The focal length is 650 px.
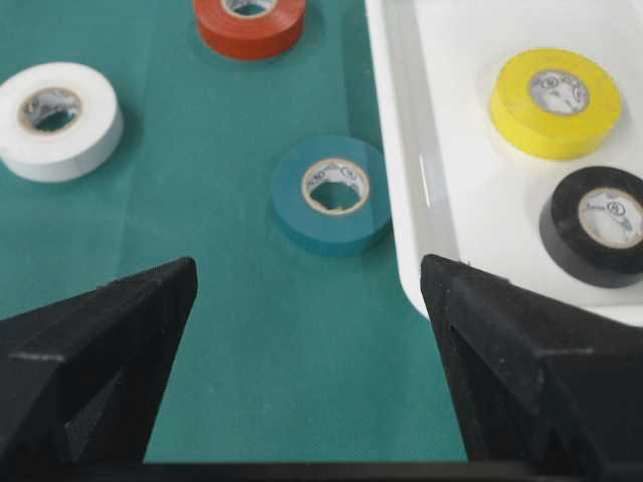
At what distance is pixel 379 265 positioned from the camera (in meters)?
0.349

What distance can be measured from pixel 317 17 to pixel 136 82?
5.08 inches

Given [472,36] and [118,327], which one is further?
[472,36]

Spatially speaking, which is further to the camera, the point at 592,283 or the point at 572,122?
the point at 572,122

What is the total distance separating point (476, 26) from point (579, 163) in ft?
0.399

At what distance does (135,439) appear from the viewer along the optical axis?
0.120 metres

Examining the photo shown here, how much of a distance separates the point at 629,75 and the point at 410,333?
0.236 metres

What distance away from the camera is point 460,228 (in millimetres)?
360

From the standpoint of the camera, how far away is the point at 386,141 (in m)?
0.340

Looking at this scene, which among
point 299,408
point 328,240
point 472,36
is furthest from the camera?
point 472,36

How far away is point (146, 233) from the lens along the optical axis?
0.355m

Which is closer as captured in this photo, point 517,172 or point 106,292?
point 106,292

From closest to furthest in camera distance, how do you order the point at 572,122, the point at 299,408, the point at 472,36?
1. the point at 299,408
2. the point at 572,122
3. the point at 472,36

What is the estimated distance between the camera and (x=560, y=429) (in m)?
0.084

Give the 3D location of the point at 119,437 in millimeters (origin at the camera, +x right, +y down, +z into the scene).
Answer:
(-36, 34, 118)

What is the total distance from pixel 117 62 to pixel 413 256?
0.238 meters

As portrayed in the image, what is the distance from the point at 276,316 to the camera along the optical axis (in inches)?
13.13

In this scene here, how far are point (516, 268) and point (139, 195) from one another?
0.212 metres

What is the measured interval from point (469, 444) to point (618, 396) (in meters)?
0.048

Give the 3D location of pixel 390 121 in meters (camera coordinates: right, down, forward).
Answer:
(0.039, -0.069, 0.345)

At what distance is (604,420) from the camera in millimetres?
78

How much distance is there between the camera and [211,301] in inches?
13.26

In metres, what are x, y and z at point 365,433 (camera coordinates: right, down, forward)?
(0.023, 0.086, 0.306)
